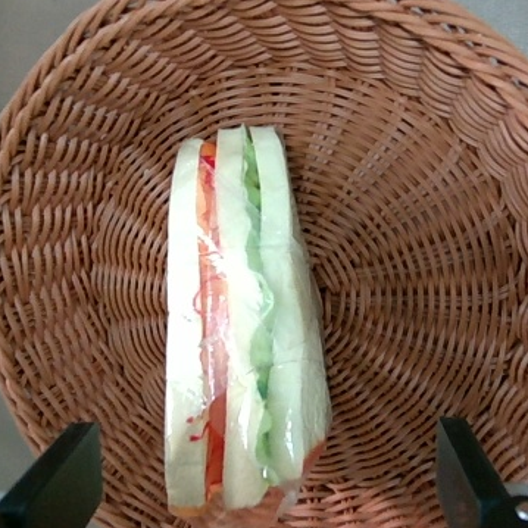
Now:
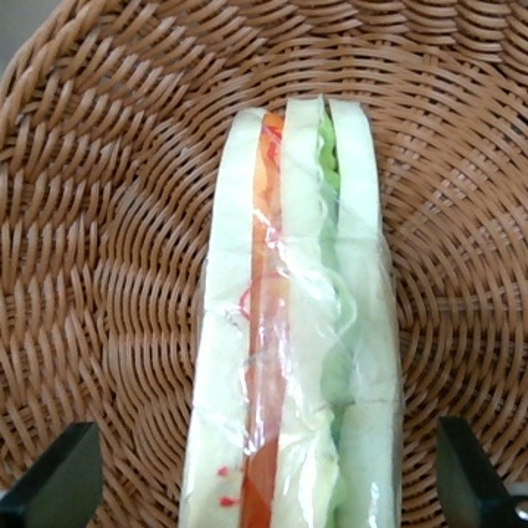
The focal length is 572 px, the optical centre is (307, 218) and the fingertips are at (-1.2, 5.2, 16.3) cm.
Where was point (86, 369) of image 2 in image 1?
[96, 351]
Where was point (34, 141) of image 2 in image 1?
[25, 184]
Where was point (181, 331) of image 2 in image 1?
[165, 314]
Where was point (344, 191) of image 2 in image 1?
[264, 206]
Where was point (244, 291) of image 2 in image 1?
[196, 294]
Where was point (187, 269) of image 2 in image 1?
[162, 266]
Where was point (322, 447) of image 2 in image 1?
[252, 396]
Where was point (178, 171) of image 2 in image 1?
[144, 188]
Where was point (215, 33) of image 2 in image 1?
[155, 78]
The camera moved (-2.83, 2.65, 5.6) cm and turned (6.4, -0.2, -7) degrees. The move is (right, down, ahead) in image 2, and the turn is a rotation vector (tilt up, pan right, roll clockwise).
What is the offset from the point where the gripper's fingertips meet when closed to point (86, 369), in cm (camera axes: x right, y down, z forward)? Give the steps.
Same point in image 1: (96, 351)
Lens distortion: small
Without the rotation = (96, 351) rotated by (-6.4, 0.2, 7) degrees = (73, 392)
Disparity in y = 392 - 369 = 23 px
Pixels from centre = 392 - 218 = 174 px
Depth = (focal length * move down - pixels from centre * move ahead) / disparity = (572 * 2.65 - 174 * 5.6) / 23 = (1515.8 - 974.4) / 23 = 541.4 / 23 = 23.5 cm
Right of the camera = (x - centre x) * depth / focal length = (86 - 307) * 23.5 / 572 = -9.1 cm
Down from the camera = (y - centre y) * depth / focal length = (369 - 218) * 23.5 / 572 = 6.2 cm
Offset = (right, down, depth) - fingertips = (-9.1, 6.2, 23.5) - (-1.2, 5.2, 16.3) = (-7.9, 1.0, 7.2) cm
Is that point where the fingertips would close? no
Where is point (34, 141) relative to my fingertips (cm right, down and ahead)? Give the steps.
Same point in image 1: (25, 184)
Lens distortion: small
Without the rotation = (25, 184) rotated by (-6.4, 0.2, 7) degrees = (31, 214)
Disparity in y = 214 - 141 = 73 px
Pixels from centre = 214 - 218 = -4 px
Depth = (focal length * move down - pixels from centre * move ahead) / disparity = (572 * 2.65 - (-4) * 5.6) / 73 = (1515.8 - (-22.4)) / 73 = 1538.2 / 73 = 21.1 cm
Right of the camera = (x - centre x) * depth / focal length = (34 - 307) * 21.1 / 572 = -10.1 cm
Down from the camera = (y - centre y) * depth / focal length = (141 - 218) * 21.1 / 572 = -2.8 cm
Offset = (right, down, depth) - fingertips = (-10.1, -2.8, 21.1) - (-1.2, 5.2, 16.3) = (-8.9, -8.0, 4.8) cm
Is that point where the fingertips would close? no
